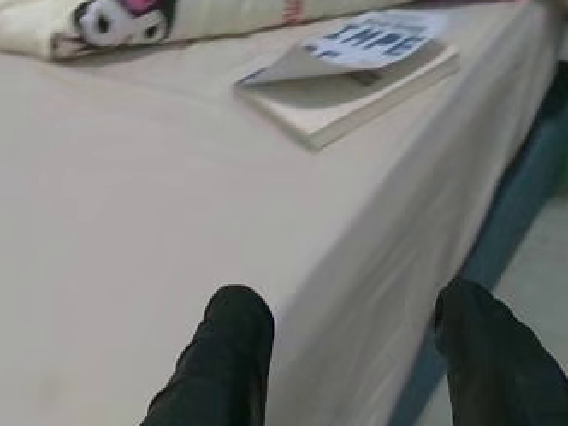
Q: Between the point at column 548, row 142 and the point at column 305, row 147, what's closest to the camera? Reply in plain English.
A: The point at column 305, row 147, by the look of it.
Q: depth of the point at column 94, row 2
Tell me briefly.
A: Roughly 81.0 centimeters from the viewpoint.
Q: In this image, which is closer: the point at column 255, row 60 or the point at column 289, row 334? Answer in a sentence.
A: That would be the point at column 289, row 334.
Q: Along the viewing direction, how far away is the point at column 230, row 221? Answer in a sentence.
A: It's roughly 61.7 centimeters from the lens.
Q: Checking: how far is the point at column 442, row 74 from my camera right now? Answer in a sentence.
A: The point at column 442, row 74 sits about 71.8 centimeters away.
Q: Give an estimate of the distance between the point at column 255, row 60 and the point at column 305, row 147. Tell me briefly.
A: Roughly 17.7 centimeters.
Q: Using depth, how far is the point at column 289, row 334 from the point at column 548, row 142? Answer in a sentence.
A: It's about 60.0 centimeters.
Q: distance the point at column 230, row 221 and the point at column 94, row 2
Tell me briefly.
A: About 35.9 centimeters.
